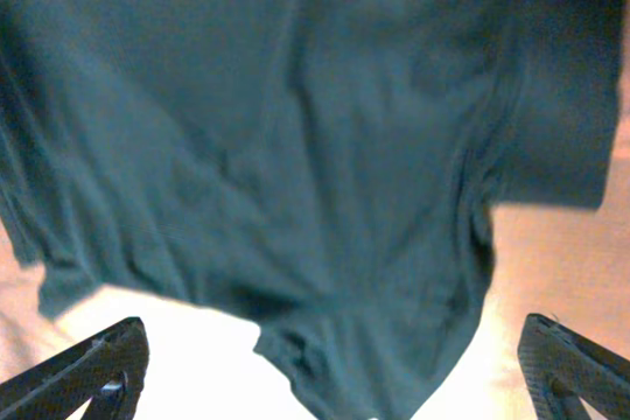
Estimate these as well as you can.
The t-shirt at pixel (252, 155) sits on which side of the fingers, left or right?

Left.

How far is the t-shirt from where the picture was taken?

Approx. 327 mm.

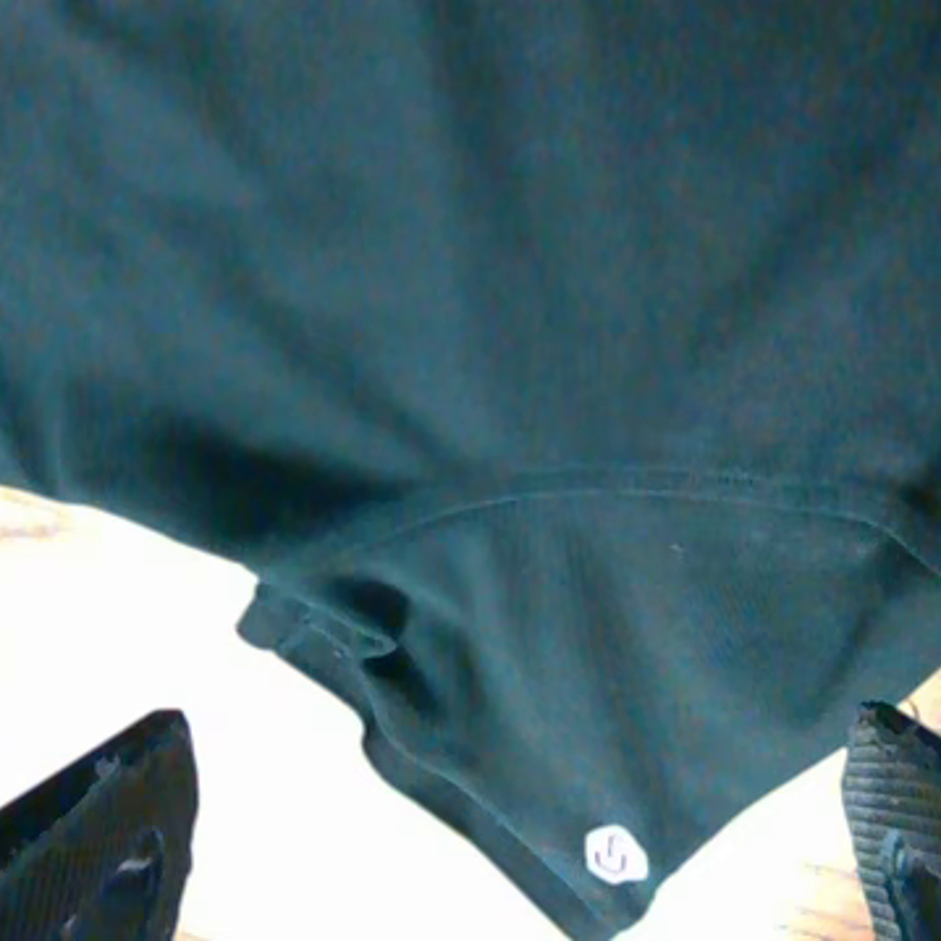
The white label sits on which side of the fingers, left or right?

Right.

How far is the white label from where the picture was taken?

Approx. 255 mm.

